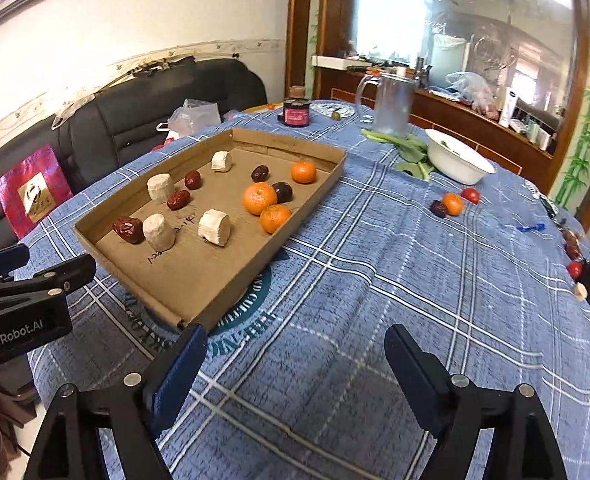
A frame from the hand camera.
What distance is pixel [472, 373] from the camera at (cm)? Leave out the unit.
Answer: 15.7
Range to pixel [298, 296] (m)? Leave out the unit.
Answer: 0.213
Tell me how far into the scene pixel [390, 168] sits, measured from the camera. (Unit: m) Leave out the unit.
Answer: 0.365
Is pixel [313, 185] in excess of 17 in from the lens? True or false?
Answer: false
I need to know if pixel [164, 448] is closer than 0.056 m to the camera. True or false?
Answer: false
